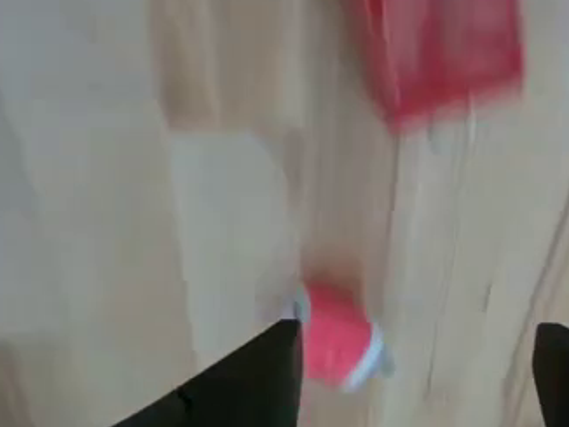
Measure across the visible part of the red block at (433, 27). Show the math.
Real size ≈ 4.5 cm
Edge pixels: (363, 33), (518, 20)
Apparent size = sqrt((518 - 363)^2 + (33 - 20)^2) = 156 px
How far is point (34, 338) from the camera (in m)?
0.21
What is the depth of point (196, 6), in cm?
16.1
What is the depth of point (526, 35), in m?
0.19
